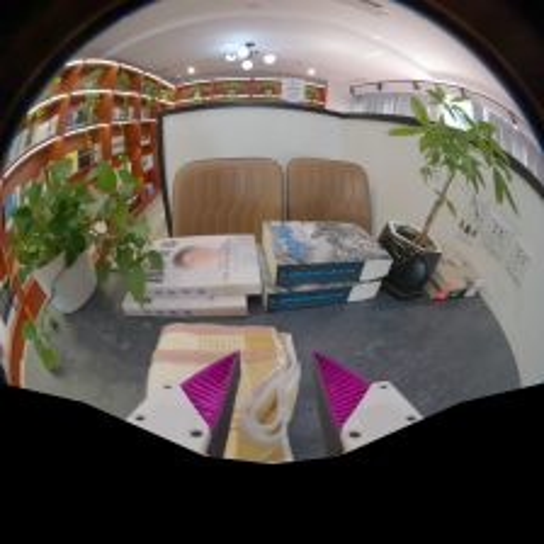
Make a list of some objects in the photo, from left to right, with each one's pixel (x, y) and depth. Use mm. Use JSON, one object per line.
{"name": "white book", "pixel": [154, 304], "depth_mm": 294}
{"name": "white book", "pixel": [195, 265], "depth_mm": 334}
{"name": "brown leather chair", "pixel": [239, 195], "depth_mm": 740}
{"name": "thick black book", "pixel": [275, 297], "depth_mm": 314}
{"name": "thick black book", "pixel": [295, 251], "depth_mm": 317}
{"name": "green potted plant", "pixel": [312, 93], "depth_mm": 3187}
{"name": "brown leather chair", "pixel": [316, 188], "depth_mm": 846}
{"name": "black plant pot", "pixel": [414, 265], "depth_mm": 316}

